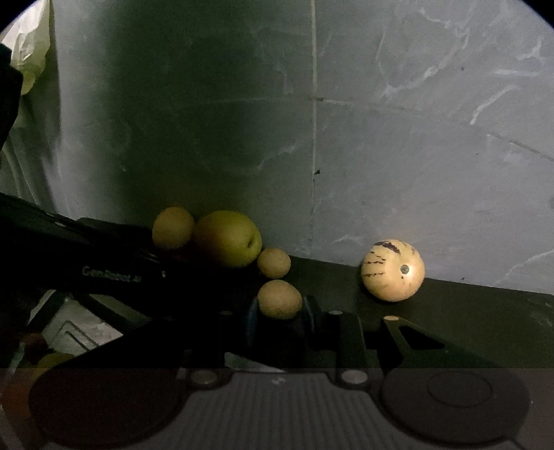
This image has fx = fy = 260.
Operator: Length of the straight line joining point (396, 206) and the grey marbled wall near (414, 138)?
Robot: 2.3 inches.
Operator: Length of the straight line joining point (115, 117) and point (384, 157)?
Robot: 9.8 inches.
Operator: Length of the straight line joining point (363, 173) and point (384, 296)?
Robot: 3.8 inches.
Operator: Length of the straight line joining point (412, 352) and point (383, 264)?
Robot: 4.7 inches.
